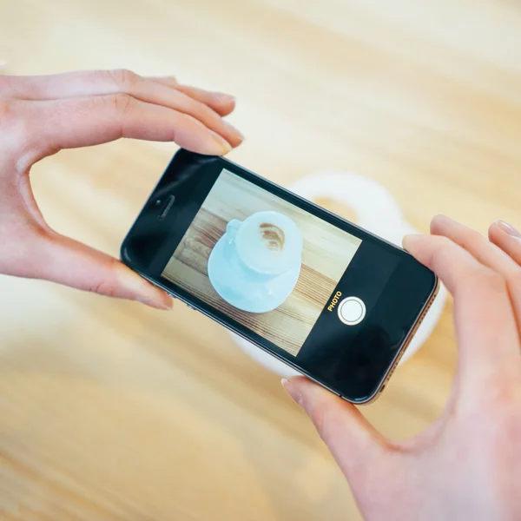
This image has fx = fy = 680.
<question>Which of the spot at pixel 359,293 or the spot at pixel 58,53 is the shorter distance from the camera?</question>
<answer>the spot at pixel 359,293</answer>
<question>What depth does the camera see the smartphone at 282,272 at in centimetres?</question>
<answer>28 cm</answer>
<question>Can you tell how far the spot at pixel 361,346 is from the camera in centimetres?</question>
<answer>27 cm</answer>
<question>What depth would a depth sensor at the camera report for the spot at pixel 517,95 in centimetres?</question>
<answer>31 cm</answer>
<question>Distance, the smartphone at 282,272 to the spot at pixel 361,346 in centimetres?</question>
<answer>4 cm</answer>
